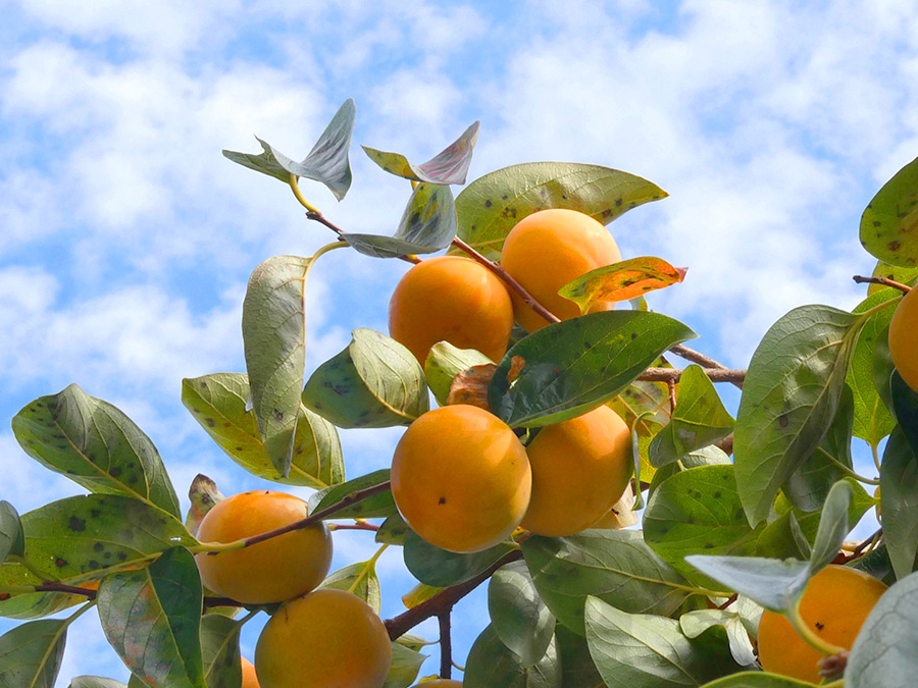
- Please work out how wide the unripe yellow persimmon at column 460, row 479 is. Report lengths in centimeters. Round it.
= 7
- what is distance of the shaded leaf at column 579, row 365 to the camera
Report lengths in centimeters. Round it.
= 75
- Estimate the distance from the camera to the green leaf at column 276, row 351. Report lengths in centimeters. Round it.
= 79
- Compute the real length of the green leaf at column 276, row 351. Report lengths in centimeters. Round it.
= 10
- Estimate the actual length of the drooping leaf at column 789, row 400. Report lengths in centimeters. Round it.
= 11
